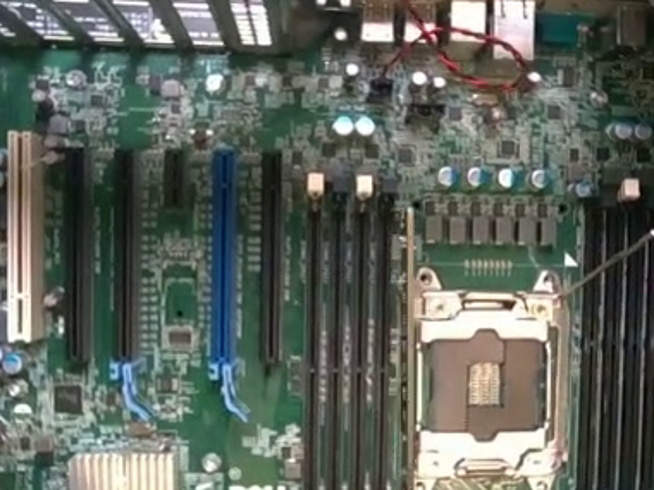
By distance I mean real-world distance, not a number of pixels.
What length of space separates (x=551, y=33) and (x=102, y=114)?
0.652 feet

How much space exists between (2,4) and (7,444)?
0.181m

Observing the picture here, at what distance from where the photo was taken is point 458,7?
10.85 inches

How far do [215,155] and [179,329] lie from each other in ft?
0.253

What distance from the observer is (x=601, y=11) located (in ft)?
0.933

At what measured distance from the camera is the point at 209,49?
0.972 feet

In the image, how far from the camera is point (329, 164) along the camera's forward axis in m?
0.301

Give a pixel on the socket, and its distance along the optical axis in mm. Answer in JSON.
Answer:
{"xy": [484, 379], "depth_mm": 301}

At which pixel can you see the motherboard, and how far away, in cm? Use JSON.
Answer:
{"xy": [181, 286], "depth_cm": 29.9}

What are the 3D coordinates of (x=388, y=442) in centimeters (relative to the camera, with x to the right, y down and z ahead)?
(2.7, 8.9, 29.9)

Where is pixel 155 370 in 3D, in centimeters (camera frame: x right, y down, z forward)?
(-7.5, 5.5, 29.9)

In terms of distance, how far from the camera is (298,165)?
0.989ft

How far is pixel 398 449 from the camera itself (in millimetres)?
300

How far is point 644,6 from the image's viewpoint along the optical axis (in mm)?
279

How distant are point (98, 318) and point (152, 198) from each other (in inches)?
2.26

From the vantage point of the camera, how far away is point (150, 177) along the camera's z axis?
0.300 m
